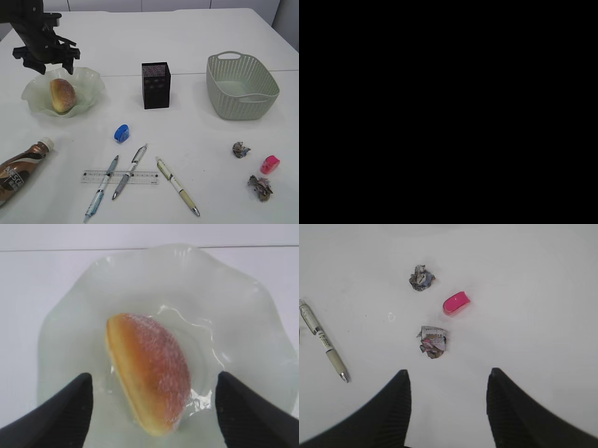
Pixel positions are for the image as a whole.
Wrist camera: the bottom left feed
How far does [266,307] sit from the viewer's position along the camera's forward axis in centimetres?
23.6

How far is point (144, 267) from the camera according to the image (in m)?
0.239

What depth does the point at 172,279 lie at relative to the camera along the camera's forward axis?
237mm

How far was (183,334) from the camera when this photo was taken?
9.70 inches

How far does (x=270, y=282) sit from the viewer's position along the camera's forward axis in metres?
0.245

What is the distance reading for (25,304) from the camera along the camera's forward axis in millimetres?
259

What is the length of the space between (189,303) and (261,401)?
15.5 cm

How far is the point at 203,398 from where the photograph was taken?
0.241m

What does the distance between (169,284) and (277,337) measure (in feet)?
0.398

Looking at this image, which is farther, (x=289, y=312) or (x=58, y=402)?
(x=289, y=312)

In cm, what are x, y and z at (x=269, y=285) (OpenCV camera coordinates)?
(12.5, -4.5, 24.5)

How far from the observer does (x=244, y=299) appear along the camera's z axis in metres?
0.235

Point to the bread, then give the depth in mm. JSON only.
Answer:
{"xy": [149, 371], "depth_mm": 149}

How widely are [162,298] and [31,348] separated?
0.154 metres

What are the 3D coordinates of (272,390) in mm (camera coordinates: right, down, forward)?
(125, 63, 236)

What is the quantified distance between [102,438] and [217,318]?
0.173 metres

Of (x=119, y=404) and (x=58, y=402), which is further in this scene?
(x=119, y=404)
